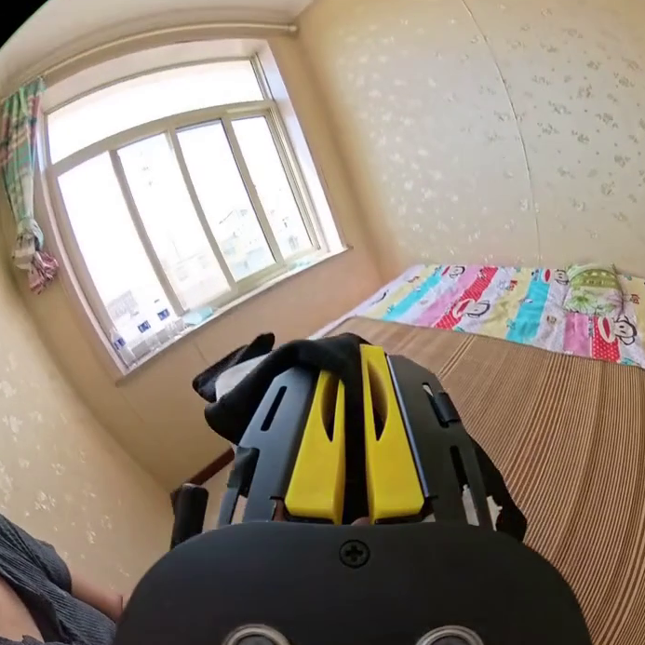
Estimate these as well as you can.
The distance between the lens and pixel (187, 414) is 1.5 m.
Between pixel (573, 271) and pixel (218, 342), the distance is 2.0 m.
In camera coordinates, pixel (485, 204) has a depth of 1.3 m.
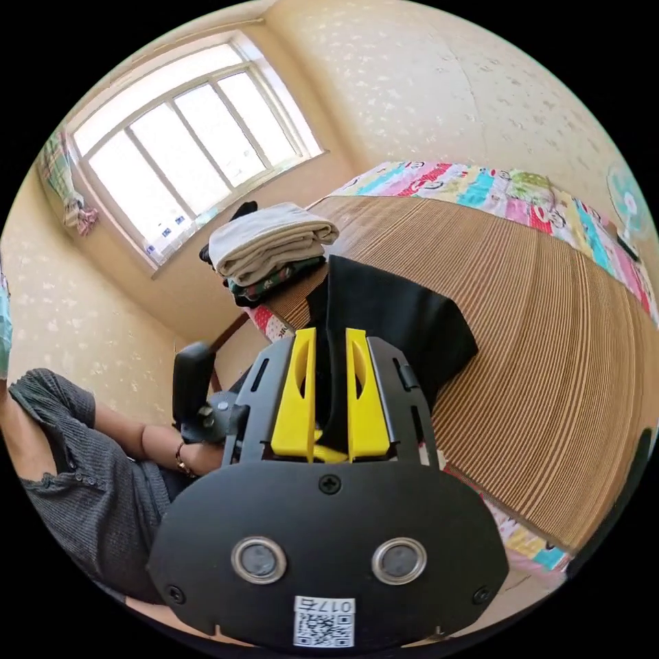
The distance between the lens and pixel (220, 337) is 1.7 m.
Between pixel (171, 265) and pixel (283, 185), the distance is 1.1 m.
In camera coordinates, pixel (232, 352) has a depth of 1.7 m.
